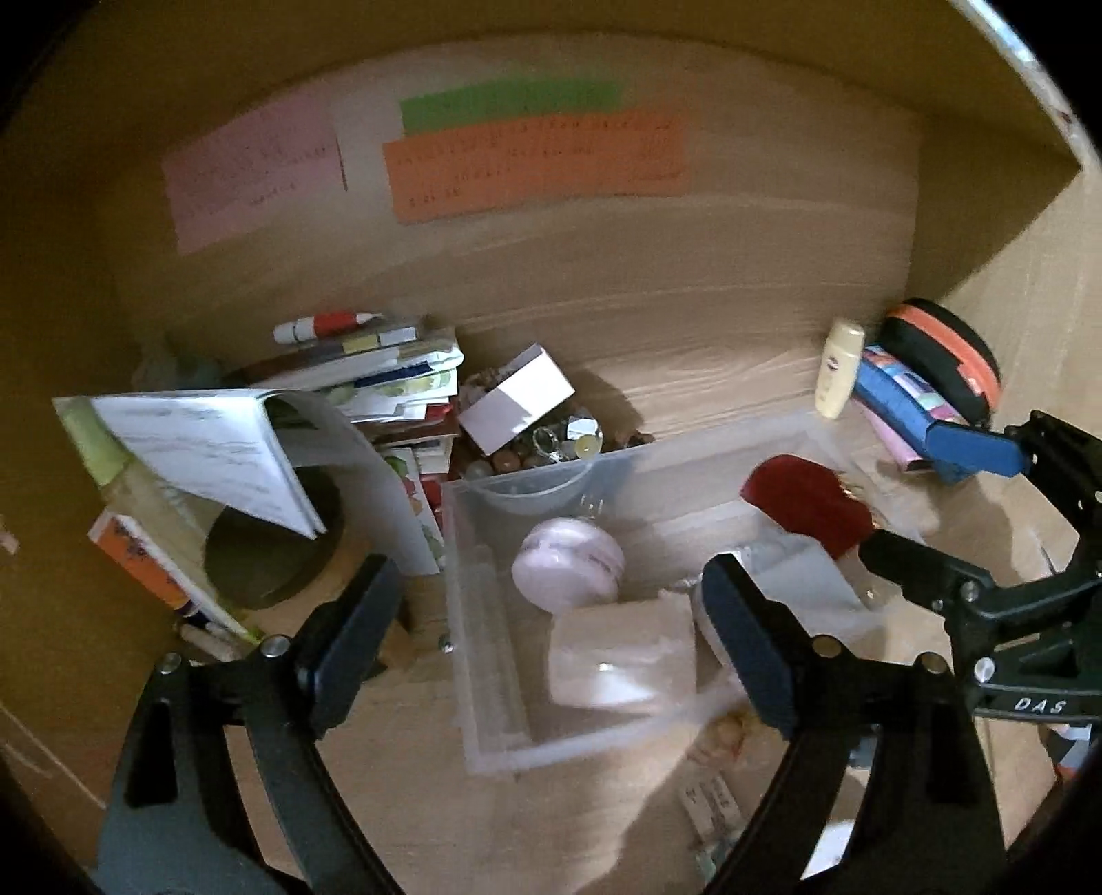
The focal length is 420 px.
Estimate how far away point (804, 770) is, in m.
0.041
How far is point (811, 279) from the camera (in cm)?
32.5
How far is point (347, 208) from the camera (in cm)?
22.8
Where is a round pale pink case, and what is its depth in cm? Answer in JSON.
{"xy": [568, 564], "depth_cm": 20.0}
